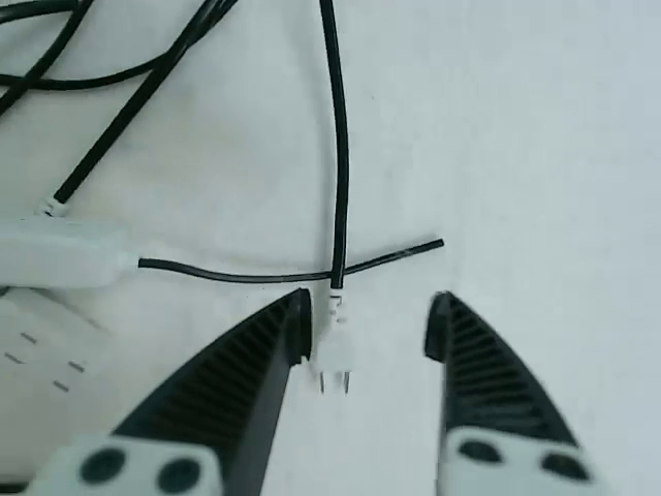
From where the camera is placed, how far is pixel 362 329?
21.6cm

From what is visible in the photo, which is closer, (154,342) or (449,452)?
(449,452)

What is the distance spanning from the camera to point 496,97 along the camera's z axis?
0.20 m

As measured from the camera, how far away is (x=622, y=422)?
0.756 ft

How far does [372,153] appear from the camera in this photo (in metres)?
0.20

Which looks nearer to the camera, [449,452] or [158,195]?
[449,452]

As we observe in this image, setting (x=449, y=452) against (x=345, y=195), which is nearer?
(x=449, y=452)

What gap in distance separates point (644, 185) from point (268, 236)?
0.562 ft

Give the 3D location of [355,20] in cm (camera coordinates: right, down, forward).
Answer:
(0.7, -9.3, 19.0)

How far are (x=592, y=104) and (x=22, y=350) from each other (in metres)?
0.28

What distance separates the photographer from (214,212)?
0.669ft

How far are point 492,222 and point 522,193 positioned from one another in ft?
0.06

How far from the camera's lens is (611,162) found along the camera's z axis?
209 mm

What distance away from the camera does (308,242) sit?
20.8cm

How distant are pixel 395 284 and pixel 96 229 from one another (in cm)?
13.1

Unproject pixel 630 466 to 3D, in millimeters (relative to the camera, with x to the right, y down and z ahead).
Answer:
(147, 110, 235)

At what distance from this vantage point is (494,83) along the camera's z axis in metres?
0.20

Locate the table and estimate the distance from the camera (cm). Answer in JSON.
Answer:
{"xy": [537, 124], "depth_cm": 20.5}
